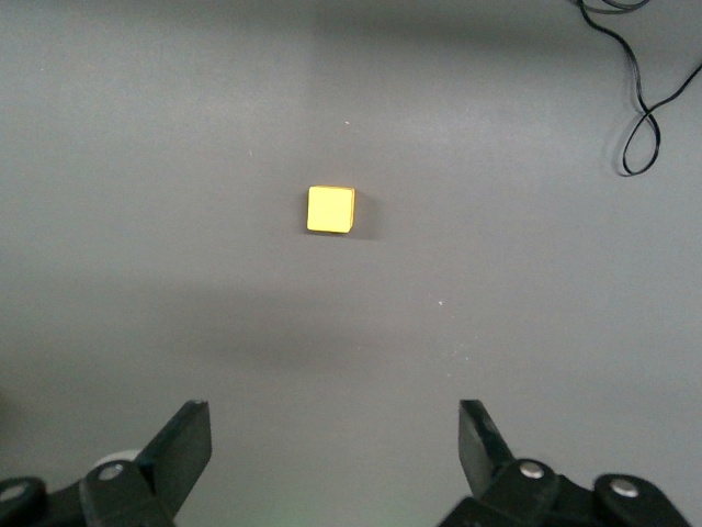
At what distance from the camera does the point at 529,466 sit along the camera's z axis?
0.11m

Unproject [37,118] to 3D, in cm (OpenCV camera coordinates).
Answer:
(-41.3, -19.2, 54.9)

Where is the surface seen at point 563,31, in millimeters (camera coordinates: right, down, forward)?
(241, -269, 484)

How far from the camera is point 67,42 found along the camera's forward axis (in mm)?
528

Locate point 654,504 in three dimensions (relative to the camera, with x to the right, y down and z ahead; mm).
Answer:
(64, 51, 90)

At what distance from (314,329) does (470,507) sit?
0.50 meters

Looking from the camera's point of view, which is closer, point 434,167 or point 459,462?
point 434,167

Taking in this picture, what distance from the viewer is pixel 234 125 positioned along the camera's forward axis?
1.745 ft

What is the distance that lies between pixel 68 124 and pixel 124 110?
0.263 feet

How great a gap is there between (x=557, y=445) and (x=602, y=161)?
1.245 feet

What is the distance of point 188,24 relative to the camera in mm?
513

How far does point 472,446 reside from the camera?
0.13 metres

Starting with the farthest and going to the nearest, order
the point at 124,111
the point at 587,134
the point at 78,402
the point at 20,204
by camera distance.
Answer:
the point at 78,402 > the point at 20,204 > the point at 124,111 > the point at 587,134

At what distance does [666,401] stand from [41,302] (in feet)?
2.85

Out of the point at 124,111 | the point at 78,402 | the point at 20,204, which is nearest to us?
the point at 124,111

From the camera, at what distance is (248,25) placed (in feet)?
1.67

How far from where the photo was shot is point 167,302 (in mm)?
583

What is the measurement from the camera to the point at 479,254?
53.9cm

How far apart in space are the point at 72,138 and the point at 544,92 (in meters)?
0.60

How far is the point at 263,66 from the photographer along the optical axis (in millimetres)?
516

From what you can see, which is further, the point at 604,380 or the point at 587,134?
the point at 604,380

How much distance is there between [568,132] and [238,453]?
2.034ft

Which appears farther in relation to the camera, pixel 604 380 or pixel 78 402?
pixel 78 402
